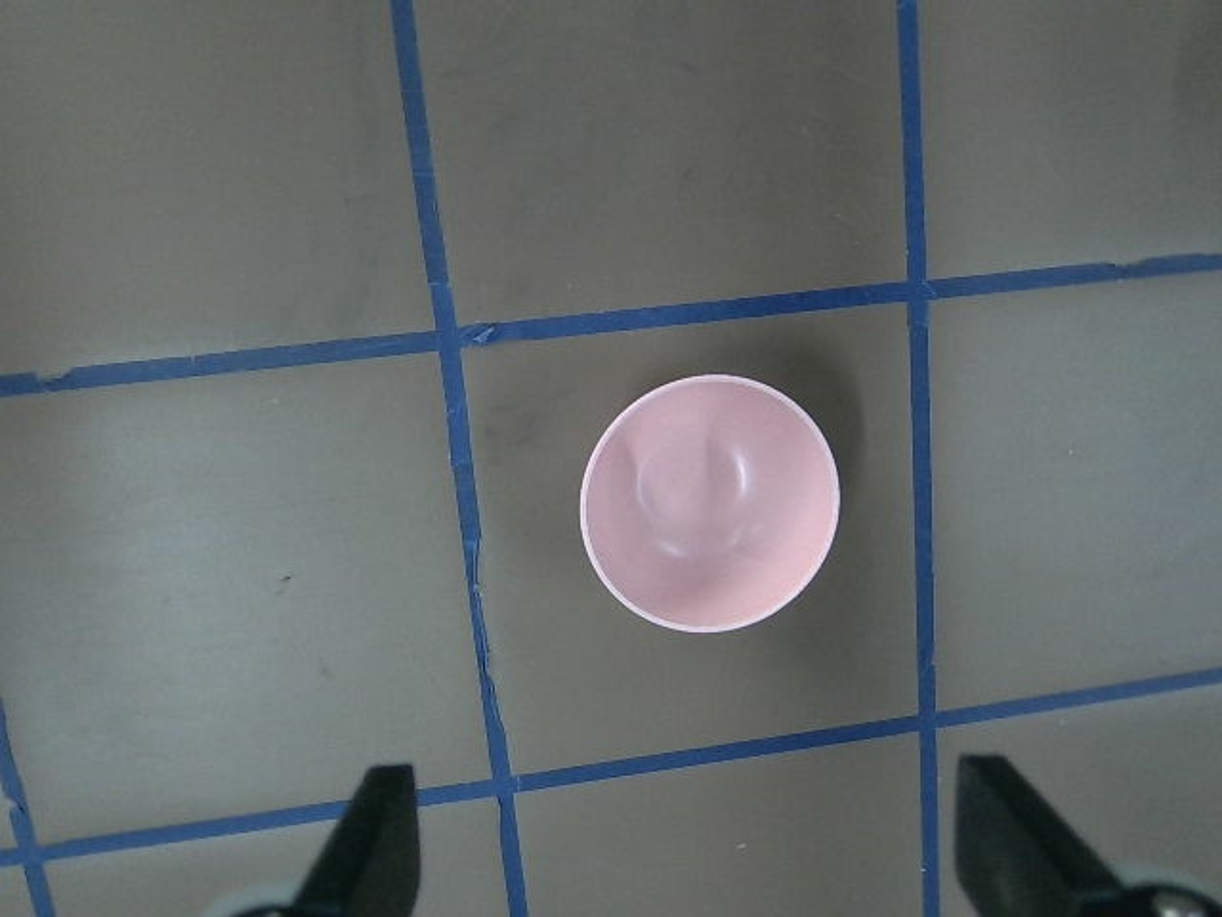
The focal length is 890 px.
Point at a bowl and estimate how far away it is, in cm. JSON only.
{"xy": [711, 486], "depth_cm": 44.5}
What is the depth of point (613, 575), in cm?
40.3
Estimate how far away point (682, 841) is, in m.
0.482
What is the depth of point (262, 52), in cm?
38.7
